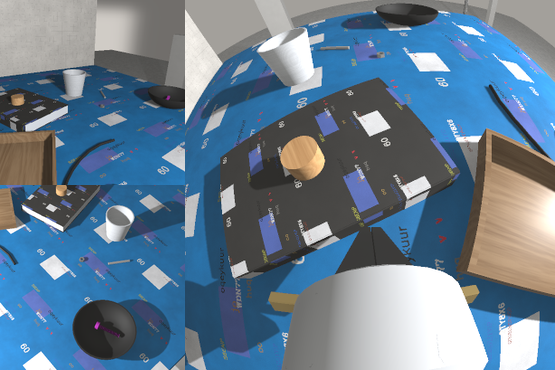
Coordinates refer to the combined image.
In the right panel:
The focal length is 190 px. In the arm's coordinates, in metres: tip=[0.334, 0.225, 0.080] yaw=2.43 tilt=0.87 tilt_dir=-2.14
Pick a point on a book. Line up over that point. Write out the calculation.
Book: at (349, 184)
Going straight down, the gripper lands at: (374, 237)
Offset right in the picture ≈ -0.017 m
Offset up in the picture ≈ 0.040 m
Picture right, in the arm's axes = (cos(yaw), sin(yaw)) = (cos(2.43), sin(2.43)) = (-0.757, 0.653)
Picture up, in the arm's axes = (-sin(yaw), cos(yaw)) = (-0.653, -0.757)
Move = offset right × picture right + offset up × picture up = -0.017 × (-0.757, 0.653) + 0.040 × (-0.653, -0.757) = (-0.013, -0.041) m
Target = tip + move = (0.334, 0.225) + (-0.013, -0.041) = (0.321, 0.184) m
Length of the move = √((-0.013)² + (-0.041)²) = 0.043 m
Lined up already (within 0.02 m)? 0.043 ≥ 0.02, so no
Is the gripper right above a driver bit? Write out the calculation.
Driver bit: at (335, 48)
Going straight down, the gripper lands at: (374, 237)
Offset right in the picture ≈ -0.057 m
Offset up in the picture ≈ 0.355 m
Picture right, in the arm's axes = (cos(yaw), sin(yaw)) = (cos(2.43), sin(2.43)) = (-0.757, 0.653)
Picture up, in the arm's axes = (-sin(yaw), cos(yaw)) = (-0.653, -0.757)
Move = offset right × picture right + offset up × picture up = -0.057 × (-0.757, 0.653) + 0.355 × (-0.653, -0.757) = (-0.189, -0.306) m
Target = tip + move = (0.334, 0.225) + (-0.189, -0.306) = (0.145, -0.081) m
Length of the move = √((-0.189)² + (-0.306)²) = 0.360 m
Lined up (within 0.02 m)? 0.360 ≥ 0.02, so no
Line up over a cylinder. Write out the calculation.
Cylinder: at (303, 157)
Going straight down, the gripper lands at: (374, 237)
Offset right in the picture ≈ -0.050 m
Offset up in the picture ≈ 0.055 m
Picture right, in the arm's axes = (cos(yaw), sin(yaw)) = (cos(2.43), sin(2.43)) = (-0.757, 0.653)
Picture up, in the arm's axes = (-sin(yaw), cos(yaw)) = (-0.653, -0.757)
Move = offset right × picture right + offset up × picture up = -0.050 × (-0.757, 0.653) + 0.055 × (-0.653, -0.757) = (0.002, -0.074) m
Target = tip + move = (0.334, 0.225) + (0.002, -0.074) = (0.336, 0.151) m
Length of the move = √(0.002² + (-0.074)²) = 0.074 m
Lined up already (within 0.02 m)? 0.074 ≥ 0.02, so no
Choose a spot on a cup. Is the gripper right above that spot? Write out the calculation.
Cup: at (289, 56)
Going straight down, the gripper lands at: (374, 237)
Offset right in the picture ≈ -0.102 m
Offset up in the picture ≈ 0.238 m
Picture right, in the arm's axes = (cos(yaw), sin(yaw)) = (cos(2.43), sin(2.43)) = (-0.757, 0.653)
Picture up, in the arm's axes = (-sin(yaw), cos(yaw)) = (-0.653, -0.757)
Move = offset right × picture right + offset up × picture up = -0.102 × (-0.757, 0.653) + 0.238 × (-0.653, -0.757) = (-0.078, -0.247) m
Target = tip + move = (0.334, 0.225) + (-0.078, -0.247) = (0.256, -0.022) m
Length of the move = √((-0.078)² + (-0.247)²) = 0.259 m
Lined up (within 0.02 m)? 0.259 ≥ 0.02, so no
